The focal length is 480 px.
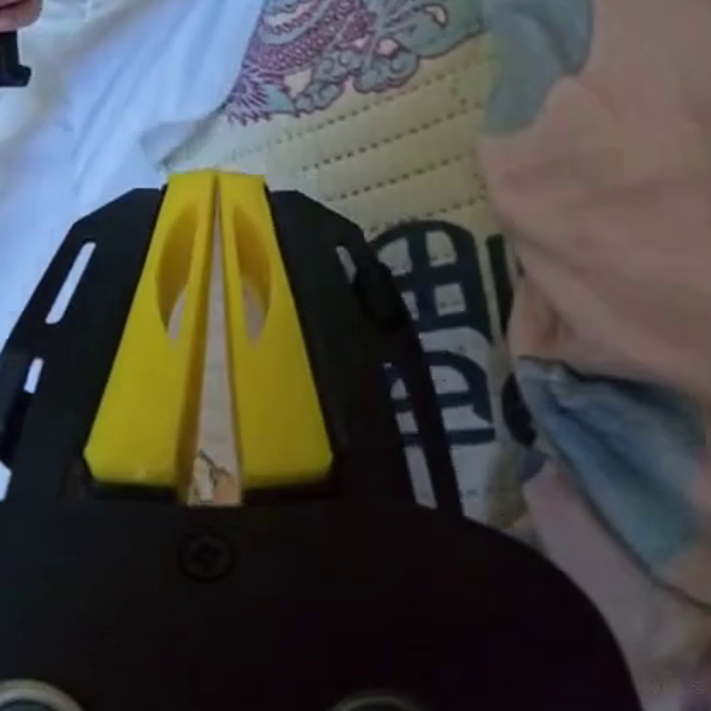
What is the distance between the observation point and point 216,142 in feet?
0.598

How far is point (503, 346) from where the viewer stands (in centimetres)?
13.9

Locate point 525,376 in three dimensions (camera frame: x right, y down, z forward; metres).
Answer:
(0.042, 0.007, 0.121)

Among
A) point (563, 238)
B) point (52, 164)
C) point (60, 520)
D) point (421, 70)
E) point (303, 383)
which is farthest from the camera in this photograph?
point (52, 164)

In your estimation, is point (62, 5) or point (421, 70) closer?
point (421, 70)

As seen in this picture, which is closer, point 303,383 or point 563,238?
point 303,383

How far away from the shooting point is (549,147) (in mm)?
94

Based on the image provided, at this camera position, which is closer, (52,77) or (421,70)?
(421,70)

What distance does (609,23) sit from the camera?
0.256 ft

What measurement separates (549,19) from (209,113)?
15.0cm

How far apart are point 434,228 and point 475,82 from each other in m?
0.047

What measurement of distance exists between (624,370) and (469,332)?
0.054 m

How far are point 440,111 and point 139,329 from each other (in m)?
0.115

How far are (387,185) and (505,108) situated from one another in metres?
0.051

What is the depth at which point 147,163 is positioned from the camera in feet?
0.677

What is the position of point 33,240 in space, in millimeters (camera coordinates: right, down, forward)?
(-221, -69, 275)

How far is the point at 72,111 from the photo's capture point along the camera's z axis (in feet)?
0.819

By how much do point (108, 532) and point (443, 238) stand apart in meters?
0.120

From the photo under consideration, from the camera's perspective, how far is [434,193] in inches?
5.62

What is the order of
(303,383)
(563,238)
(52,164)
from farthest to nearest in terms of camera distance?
1. (52,164)
2. (563,238)
3. (303,383)

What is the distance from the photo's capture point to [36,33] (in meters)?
0.293

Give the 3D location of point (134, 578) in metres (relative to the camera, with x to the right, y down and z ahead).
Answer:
(-0.022, 0.027, 0.049)

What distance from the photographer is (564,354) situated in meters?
0.112
